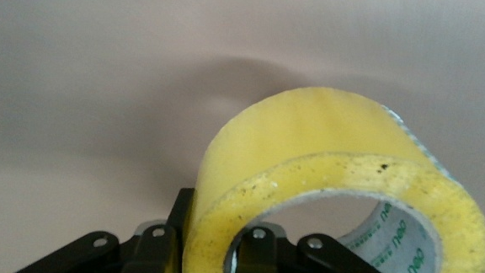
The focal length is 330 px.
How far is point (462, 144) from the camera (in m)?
0.216
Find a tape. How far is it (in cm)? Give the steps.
Pixel: (306, 144)
Edge pixels: (195, 191), (466, 191)
Apparent size = 466 - 195 = 271 px
Real size ≈ 9.5 cm
Depth = focal length * real size / apparent size = 330 * 9.5 / 271 = 11.6 cm
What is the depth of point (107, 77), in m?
0.194
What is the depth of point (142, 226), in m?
0.227
